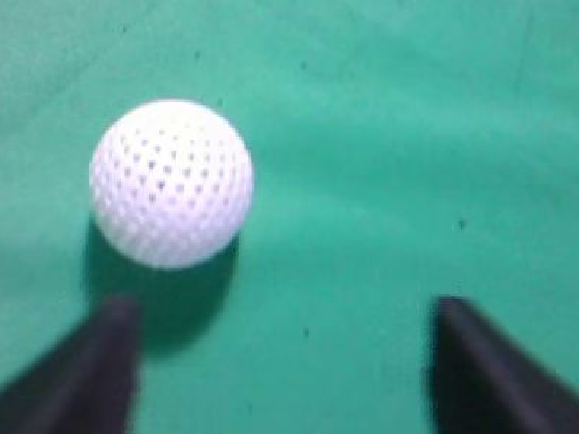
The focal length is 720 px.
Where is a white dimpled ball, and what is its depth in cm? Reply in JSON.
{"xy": [169, 175], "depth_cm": 15.1}
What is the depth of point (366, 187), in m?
0.20
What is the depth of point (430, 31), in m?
0.20
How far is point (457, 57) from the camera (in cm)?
20.6
